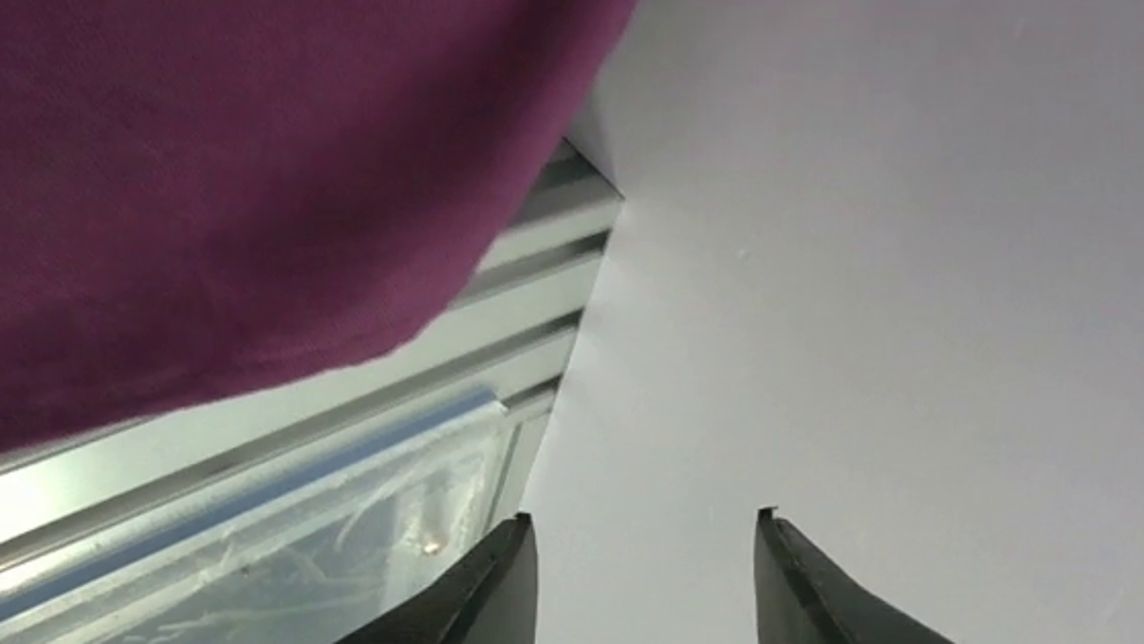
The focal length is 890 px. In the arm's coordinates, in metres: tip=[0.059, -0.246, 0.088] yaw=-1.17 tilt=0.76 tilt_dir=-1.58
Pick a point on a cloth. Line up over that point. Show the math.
Cloth: pixel (168, 156)
Spot straight below the gripper: (405, 270)
Gap right in the image: about -0.022 m
Gap up in the image: about 0.040 m
Image right, in the arm's axes = (cos(yaw), sin(yaw)) = (cos(-1.17), sin(-1.17)) = (0.390, -0.921)
Image up, in the arm's axes = (-sin(yaw), cos(yaw)) = (0.921, 0.390)
Move = gap right * image right + gap up * image up = -0.022 * (0.390, -0.921) + 0.040 * (0.921, 0.390) = (0.028, 0.036) m
Goal = tip + move = (0.059, -0.246) + (0.028, 0.036) = (0.087, -0.210) m
Length of the move = sqrt(0.028^2 + 0.036^2) = 0.046 m
Already lined up (within 0.02 m)? 0.046 >= 0.02, so no
